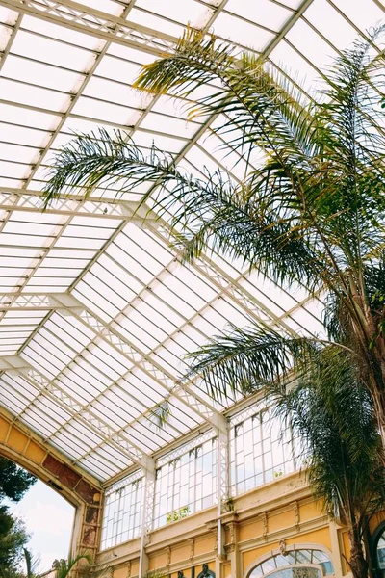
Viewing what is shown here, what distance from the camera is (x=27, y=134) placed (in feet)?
47.9

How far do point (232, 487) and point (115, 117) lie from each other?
14.3 metres

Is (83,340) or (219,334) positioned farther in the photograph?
(83,340)

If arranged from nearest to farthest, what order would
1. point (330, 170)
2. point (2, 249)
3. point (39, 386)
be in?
1. point (330, 170)
2. point (2, 249)
3. point (39, 386)

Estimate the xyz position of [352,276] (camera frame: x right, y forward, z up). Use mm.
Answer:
(2053, 7555, 154)

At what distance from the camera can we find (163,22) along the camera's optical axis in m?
12.4

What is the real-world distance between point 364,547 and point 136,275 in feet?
36.1

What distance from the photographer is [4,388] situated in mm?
31734

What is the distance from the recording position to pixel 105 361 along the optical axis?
82.7 feet

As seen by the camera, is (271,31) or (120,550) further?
(120,550)

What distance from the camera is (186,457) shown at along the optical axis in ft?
85.9

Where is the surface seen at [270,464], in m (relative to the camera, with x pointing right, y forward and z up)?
(2.71, 20.39, -6.07)

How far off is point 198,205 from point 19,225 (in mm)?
11948

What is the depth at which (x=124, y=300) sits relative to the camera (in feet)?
72.0

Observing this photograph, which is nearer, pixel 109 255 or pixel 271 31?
pixel 271 31

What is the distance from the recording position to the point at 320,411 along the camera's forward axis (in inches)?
454

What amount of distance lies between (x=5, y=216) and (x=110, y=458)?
57.6ft

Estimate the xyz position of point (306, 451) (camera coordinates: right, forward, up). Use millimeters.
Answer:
(2530, 13078, -3597)

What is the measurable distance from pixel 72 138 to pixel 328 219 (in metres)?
9.77

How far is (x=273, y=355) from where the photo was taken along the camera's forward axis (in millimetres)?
7910

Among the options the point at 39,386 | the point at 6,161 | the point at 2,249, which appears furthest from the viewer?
the point at 39,386

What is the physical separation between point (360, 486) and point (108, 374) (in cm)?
1551

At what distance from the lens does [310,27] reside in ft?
39.9
